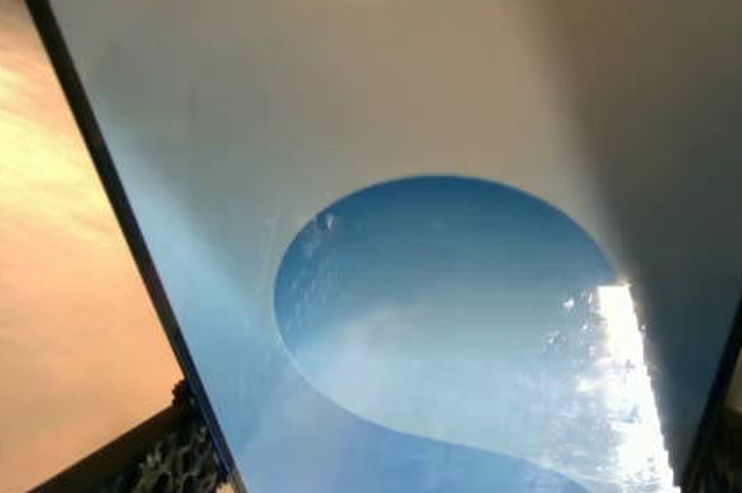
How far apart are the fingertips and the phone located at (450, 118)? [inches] Around 2.2 inches to the phone located at (450, 118).
